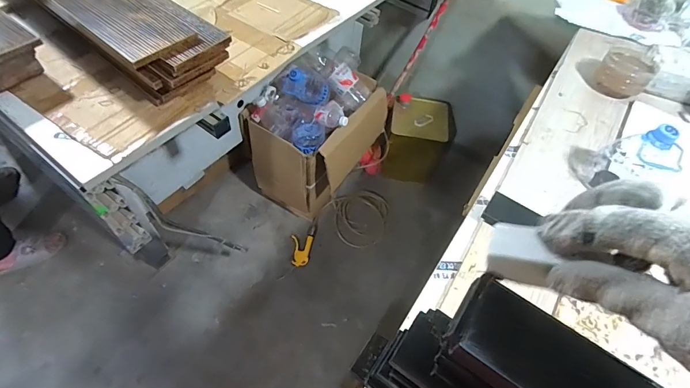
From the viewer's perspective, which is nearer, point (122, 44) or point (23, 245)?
point (122, 44)

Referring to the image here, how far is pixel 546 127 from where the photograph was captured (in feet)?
2.412

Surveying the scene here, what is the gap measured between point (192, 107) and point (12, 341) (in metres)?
1.303

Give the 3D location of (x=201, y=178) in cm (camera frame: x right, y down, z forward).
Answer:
(-64.5, -6.8, 166.7)

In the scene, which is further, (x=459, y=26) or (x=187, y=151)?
(x=459, y=26)

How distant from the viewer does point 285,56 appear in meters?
0.823

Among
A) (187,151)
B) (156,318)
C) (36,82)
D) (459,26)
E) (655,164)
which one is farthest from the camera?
(459,26)

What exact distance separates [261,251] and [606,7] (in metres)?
1.410

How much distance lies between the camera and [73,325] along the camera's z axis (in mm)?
1336

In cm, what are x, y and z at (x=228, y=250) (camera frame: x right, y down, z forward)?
(-46.6, 22.4, 148.3)

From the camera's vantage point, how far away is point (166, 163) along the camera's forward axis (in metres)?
1.157

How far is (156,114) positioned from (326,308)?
949mm

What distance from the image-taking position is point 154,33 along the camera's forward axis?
608 mm

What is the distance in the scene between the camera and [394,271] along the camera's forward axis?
146.5 centimetres

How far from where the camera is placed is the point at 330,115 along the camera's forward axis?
1.241 meters

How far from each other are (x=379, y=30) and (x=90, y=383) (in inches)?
72.70

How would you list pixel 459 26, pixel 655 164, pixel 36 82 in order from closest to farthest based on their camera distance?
pixel 655 164, pixel 36 82, pixel 459 26

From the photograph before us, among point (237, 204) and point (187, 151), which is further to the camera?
point (237, 204)

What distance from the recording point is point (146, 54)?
57.3 centimetres

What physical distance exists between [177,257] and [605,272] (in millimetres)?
1560

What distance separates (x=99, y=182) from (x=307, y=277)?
3.118 ft

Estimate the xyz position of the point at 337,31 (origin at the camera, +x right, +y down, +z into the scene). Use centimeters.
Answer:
(-3.2, -67.4, 154.5)

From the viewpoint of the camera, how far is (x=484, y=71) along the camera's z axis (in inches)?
60.82
